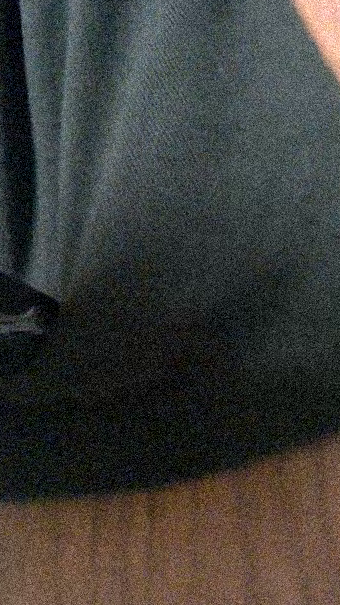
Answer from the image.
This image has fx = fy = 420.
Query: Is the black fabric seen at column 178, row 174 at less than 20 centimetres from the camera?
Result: yes
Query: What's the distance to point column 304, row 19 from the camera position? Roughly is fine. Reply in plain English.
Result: Around 12 centimetres.
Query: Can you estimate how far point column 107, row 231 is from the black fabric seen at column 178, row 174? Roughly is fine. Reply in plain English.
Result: 2 centimetres
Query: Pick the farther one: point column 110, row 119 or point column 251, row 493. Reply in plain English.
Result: Point column 110, row 119 is more distant.
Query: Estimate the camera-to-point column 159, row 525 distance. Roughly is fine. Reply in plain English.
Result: Estimated at 8 centimetres.
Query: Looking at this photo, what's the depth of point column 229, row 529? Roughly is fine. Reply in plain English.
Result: Close to 8 centimetres.
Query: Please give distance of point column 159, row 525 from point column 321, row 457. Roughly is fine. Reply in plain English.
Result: 4 centimetres
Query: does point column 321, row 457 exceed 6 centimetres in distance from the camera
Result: yes
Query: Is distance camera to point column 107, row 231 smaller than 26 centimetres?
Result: yes
